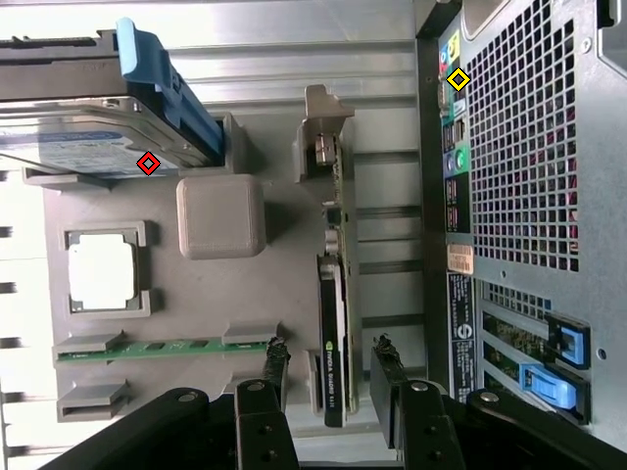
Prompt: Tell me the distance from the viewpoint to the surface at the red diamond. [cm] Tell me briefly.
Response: That's 21.7 cm.

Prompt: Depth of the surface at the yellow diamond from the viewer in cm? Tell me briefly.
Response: That's 23.3 cm.

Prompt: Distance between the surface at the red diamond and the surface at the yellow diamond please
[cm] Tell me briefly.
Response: Just about 19.0 cm.

